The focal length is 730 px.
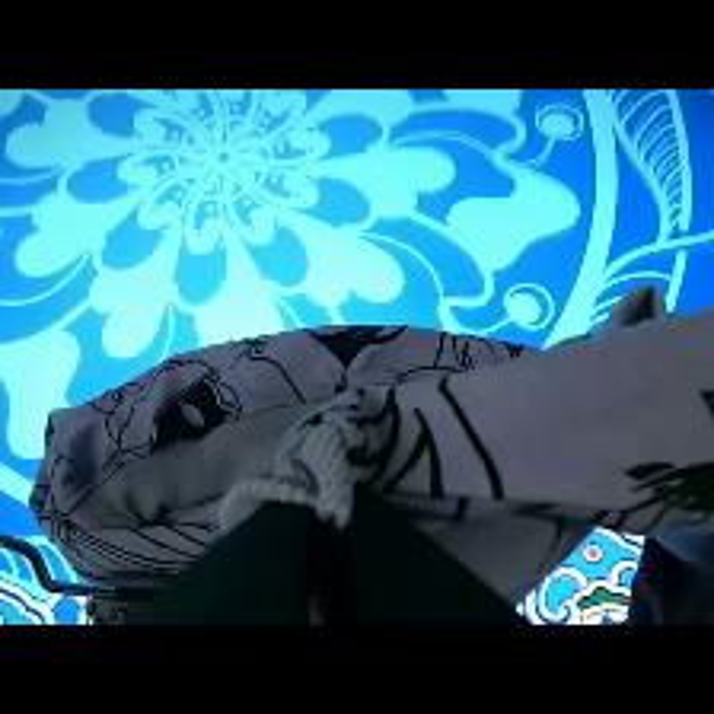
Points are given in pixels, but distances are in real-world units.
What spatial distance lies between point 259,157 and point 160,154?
0.085m

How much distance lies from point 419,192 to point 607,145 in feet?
0.506

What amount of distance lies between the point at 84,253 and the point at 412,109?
0.974 ft

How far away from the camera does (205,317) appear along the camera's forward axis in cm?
57.8

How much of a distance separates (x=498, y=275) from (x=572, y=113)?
0.511 feet

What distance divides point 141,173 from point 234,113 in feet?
0.309

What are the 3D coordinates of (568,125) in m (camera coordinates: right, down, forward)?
(0.209, -0.219, 0.594)

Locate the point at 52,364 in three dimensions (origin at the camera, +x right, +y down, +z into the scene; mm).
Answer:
(-204, -25, 578)

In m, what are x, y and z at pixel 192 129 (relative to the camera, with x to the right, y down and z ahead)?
(-0.100, -0.228, 0.623)

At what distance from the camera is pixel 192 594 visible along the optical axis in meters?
0.131

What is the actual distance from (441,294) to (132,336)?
245mm

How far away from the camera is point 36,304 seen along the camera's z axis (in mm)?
594

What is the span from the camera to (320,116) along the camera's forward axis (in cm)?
61.6

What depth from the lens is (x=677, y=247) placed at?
0.559 metres

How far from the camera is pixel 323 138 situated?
61.0 cm

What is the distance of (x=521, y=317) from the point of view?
55.3cm

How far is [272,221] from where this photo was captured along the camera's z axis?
59.7 centimetres

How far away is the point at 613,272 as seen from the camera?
558 mm
